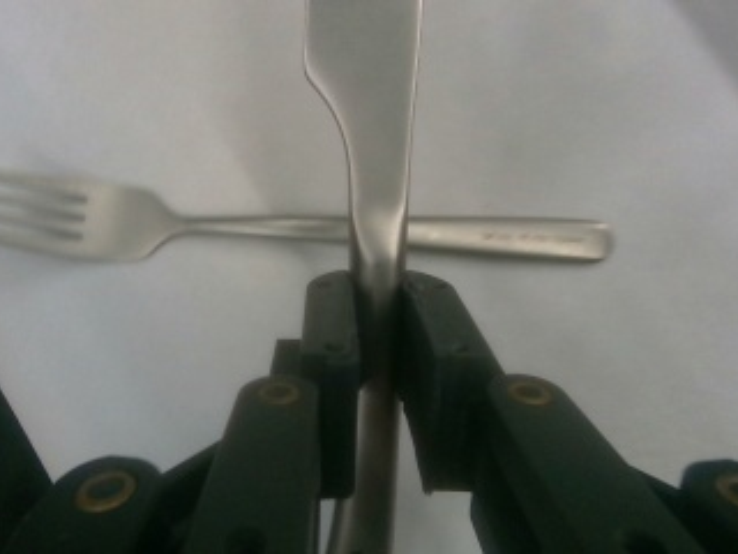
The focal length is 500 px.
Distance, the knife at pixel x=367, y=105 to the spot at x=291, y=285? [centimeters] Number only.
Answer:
7.2
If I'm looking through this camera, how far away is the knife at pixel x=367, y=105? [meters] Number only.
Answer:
0.091
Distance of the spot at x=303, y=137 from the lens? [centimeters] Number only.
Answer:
15.5
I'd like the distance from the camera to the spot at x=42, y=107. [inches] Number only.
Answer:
6.1
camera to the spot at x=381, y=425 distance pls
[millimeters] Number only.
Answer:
93
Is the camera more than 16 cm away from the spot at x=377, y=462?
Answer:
no
